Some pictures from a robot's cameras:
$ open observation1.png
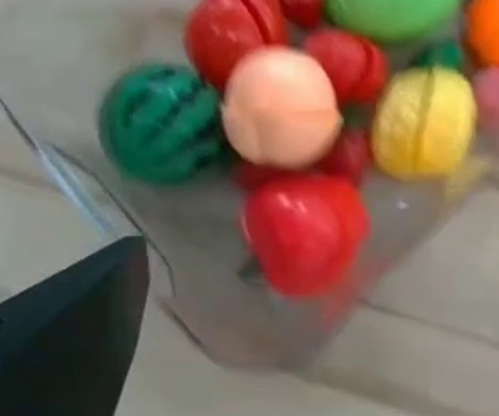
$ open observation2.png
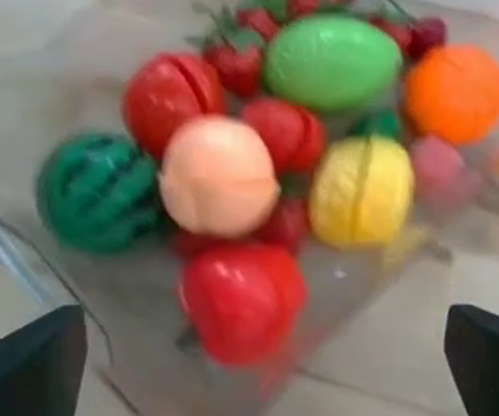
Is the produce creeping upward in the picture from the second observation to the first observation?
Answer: Yes
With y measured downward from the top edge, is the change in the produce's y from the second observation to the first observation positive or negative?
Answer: Negative
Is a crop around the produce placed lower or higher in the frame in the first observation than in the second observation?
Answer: Higher
